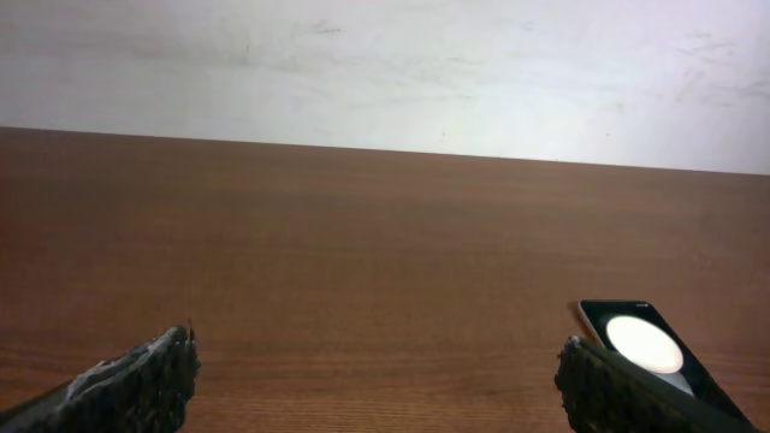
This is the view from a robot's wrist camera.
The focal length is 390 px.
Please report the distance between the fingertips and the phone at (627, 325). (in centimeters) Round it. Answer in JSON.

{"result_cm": 32}

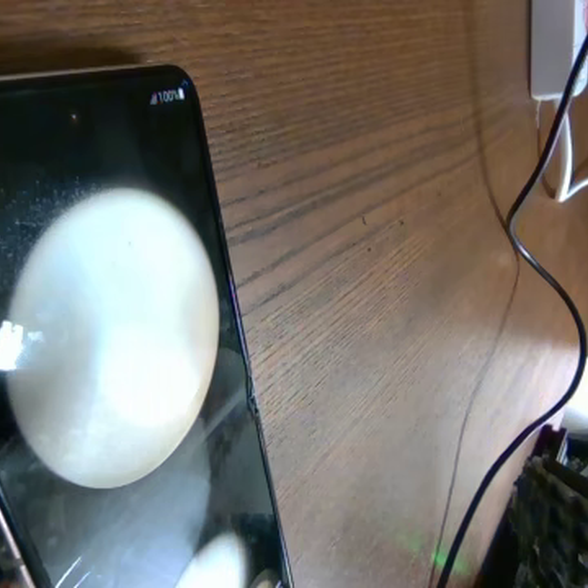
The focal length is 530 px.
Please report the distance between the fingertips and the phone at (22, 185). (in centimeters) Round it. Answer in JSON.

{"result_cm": 6}

